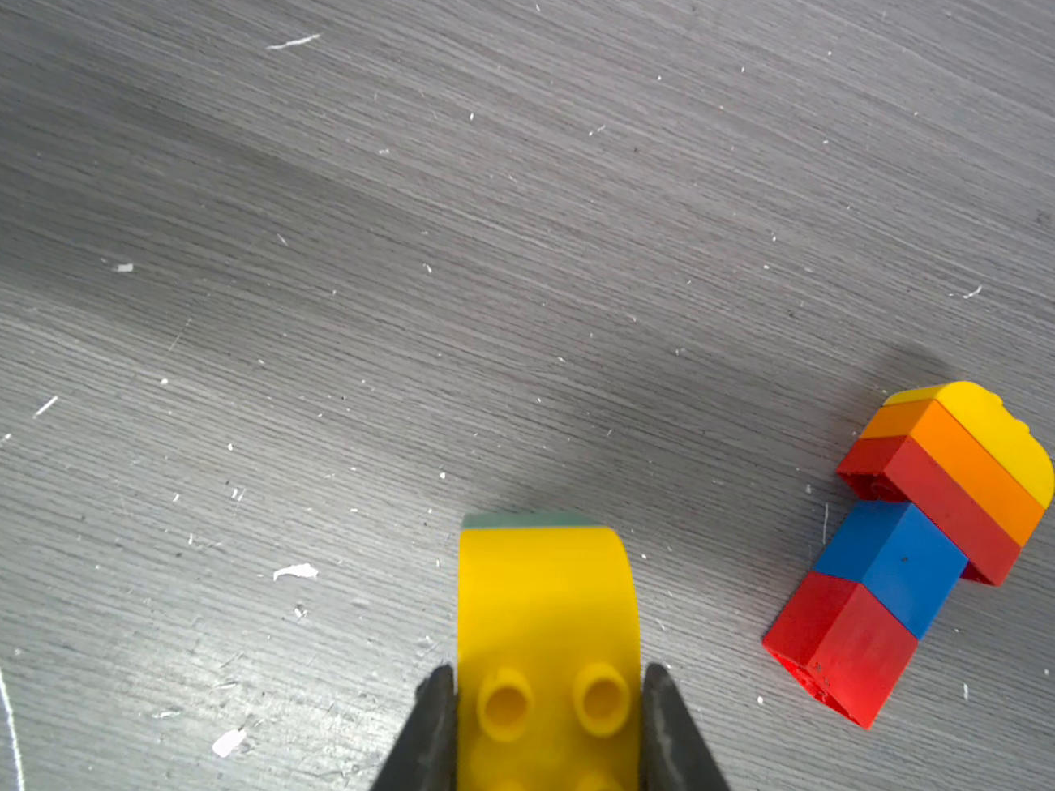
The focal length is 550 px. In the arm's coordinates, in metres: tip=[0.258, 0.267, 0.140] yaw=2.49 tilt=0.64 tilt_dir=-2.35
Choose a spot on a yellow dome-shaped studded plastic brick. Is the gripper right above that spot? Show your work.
Yellow dome-shaped studded plastic brick: at (979, 408)
Where the gripper would land: (559, 691)
Offset right in the picture ~ 0.175 m
Offset up in the picture ~ 0.062 m
Picture right, in the arm's axes = (cos(yaw), sin(yaw)) = (cos(2.49), sin(2.49)) = (-0.795, 0.606)
Picture up, in the arm's axes = (-sin(yaw), cos(yaw)) = (-0.606, -0.795)
Move = offset right * picture right + offset up * picture up = 0.175 * (-0.795, 0.606) + 0.062 * (-0.606, -0.795) = (-0.177, 0.057) m
New position = tip + move = (0.258, 0.267) + (-0.177, 0.057) = (0.081, 0.324) m
Length of the move = sqrt((-0.177)**2 + 0.057**2) = 0.186 m
Lined up (within 0.02 m)? 0.186 >= 0.02, so no
